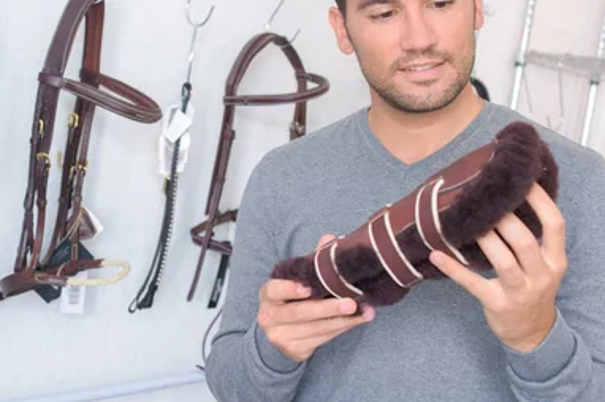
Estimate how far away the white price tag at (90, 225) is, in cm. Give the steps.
Opposite edges: (84, 207), (84, 240)
Real span ≈ 5.3 cm
Span in pixels = 240 - 207 = 33 px
Focal length ≈ 850 px
Depth = focal length · real span / span in pixels = 850 · 5.3 / 33 = 136.5 cm
